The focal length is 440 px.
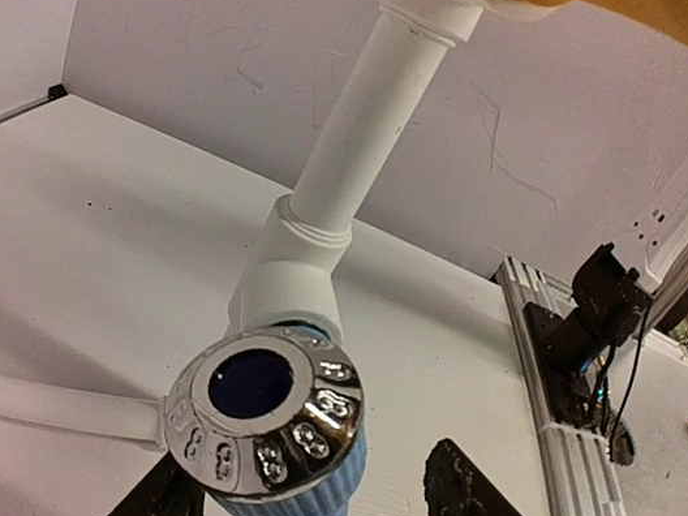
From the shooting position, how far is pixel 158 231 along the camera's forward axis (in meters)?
0.406

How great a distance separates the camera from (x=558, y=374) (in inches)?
18.40

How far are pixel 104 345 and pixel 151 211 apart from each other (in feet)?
0.590

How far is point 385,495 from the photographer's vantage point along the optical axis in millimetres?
291

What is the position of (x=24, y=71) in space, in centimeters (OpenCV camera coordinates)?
(-43.7, -25.2, 45.8)

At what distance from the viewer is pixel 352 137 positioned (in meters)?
0.145

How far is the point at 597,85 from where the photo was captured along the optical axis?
49.2 cm

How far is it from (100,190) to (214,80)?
229 mm

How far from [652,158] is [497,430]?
1.494 feet

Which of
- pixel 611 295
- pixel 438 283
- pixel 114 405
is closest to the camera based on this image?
pixel 114 405

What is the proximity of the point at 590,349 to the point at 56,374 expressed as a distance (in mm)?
517

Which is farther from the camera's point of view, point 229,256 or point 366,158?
point 229,256

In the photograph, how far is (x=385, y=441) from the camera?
332 millimetres

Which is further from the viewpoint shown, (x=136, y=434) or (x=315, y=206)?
(x=136, y=434)

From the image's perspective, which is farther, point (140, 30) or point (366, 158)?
point (140, 30)

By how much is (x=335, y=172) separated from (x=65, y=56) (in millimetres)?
632

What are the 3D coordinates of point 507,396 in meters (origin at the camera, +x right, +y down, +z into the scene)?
(0.174, 0.148, 0.437)

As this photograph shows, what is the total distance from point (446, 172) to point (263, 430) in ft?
1.807

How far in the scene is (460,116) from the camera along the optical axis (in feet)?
1.768

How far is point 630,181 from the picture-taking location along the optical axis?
0.556m

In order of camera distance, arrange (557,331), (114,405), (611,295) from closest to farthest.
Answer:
(114,405), (611,295), (557,331)

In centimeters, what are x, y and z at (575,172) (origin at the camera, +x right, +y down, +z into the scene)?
(32.6, -11.5, 55.9)

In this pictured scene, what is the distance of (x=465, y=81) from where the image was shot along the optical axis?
0.516 metres
